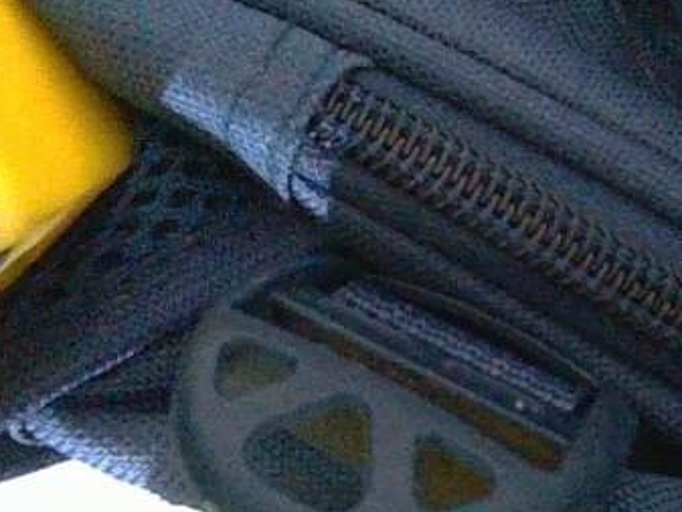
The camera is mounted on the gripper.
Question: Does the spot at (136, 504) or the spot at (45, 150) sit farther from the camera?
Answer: The spot at (136, 504).

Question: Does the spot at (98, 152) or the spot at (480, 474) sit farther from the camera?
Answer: The spot at (98, 152).

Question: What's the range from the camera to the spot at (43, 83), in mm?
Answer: 75 mm.

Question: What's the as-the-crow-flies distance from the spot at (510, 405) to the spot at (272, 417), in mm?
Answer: 18 mm.

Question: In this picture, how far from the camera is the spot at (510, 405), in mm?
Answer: 61 mm.

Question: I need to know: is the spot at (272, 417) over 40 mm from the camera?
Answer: Yes.

